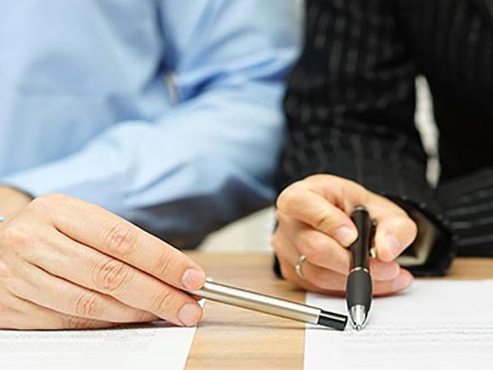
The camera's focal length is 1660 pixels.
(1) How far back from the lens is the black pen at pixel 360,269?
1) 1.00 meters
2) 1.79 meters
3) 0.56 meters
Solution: 1
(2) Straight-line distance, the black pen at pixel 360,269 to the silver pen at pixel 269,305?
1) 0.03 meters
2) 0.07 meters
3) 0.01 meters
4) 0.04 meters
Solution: 2
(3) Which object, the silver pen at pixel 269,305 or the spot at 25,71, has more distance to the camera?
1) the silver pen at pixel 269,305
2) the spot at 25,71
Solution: 2
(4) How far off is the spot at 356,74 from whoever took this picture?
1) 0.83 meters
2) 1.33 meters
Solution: 2
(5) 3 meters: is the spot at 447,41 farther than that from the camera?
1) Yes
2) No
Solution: 2
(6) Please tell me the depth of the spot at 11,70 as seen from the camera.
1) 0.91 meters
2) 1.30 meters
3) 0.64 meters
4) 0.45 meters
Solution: 2
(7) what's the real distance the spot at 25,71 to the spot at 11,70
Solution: 0.01 meters.
